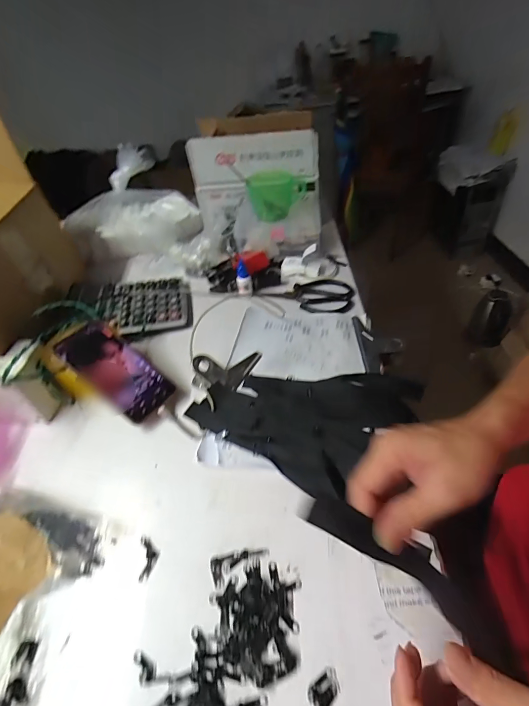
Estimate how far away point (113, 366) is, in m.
0.482
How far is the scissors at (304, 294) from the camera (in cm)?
66.0
